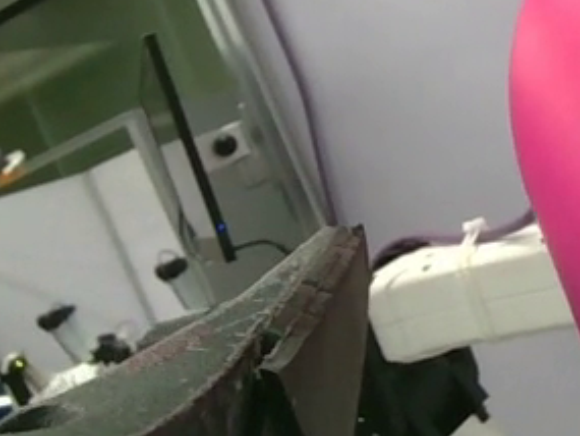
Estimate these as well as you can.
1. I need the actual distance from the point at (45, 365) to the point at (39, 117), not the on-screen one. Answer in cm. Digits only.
117.7
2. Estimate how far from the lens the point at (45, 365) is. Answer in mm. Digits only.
3776
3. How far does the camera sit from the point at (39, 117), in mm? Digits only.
4327
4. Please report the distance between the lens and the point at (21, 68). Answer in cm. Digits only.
432.9
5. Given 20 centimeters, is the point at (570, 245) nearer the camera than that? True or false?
True
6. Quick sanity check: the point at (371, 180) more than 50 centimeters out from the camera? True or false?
True
